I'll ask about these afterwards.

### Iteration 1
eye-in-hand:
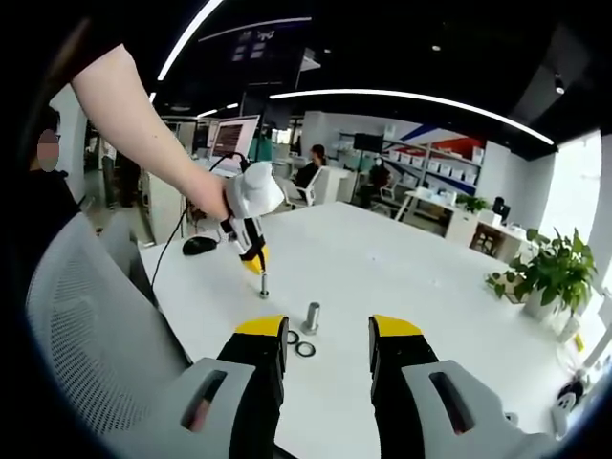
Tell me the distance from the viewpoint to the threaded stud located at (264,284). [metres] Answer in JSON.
{"estimate_m": 0.39}
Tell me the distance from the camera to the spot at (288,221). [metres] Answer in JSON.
{"estimate_m": 0.84}

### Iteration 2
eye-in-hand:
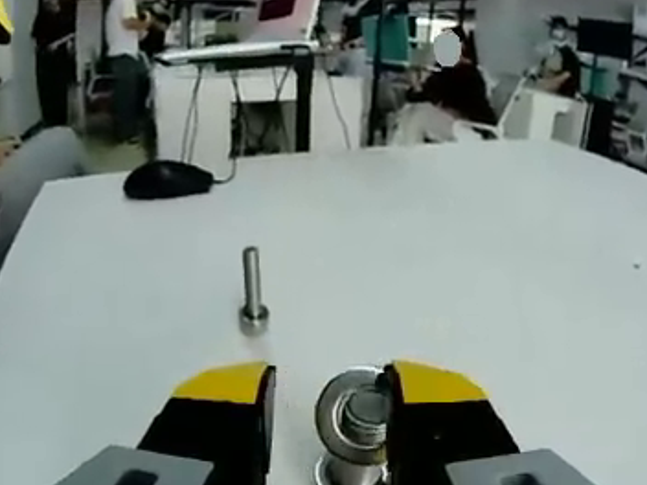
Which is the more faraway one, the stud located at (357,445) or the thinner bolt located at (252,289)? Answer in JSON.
{"estimate": "thinner bolt"}
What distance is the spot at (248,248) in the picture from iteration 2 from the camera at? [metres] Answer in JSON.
{"estimate_m": 0.22}
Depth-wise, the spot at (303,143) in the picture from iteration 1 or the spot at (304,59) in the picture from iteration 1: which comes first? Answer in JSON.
{"estimate": "spot at (304,59) in the picture from iteration 1"}
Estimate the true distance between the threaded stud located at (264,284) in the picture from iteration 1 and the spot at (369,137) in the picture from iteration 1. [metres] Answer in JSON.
{"estimate_m": 3.88}
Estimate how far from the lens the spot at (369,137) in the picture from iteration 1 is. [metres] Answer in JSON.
{"estimate_m": 3.61}
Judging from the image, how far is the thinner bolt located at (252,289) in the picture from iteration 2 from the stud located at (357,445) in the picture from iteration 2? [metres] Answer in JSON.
{"estimate_m": 0.13}
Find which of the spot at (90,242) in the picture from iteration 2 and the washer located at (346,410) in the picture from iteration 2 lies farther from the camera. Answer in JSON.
{"estimate": "spot at (90,242) in the picture from iteration 2"}
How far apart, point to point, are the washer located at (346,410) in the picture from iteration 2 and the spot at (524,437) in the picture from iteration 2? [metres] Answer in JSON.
{"estimate_m": 0.12}
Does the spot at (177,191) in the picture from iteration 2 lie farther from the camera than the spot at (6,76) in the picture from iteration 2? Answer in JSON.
{"estimate": false}
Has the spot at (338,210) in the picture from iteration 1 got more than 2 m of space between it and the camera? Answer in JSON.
{"estimate": false}
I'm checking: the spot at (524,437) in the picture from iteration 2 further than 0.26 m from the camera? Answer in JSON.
{"estimate": false}
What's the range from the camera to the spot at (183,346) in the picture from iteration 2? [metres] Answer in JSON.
{"estimate_m": 0.22}
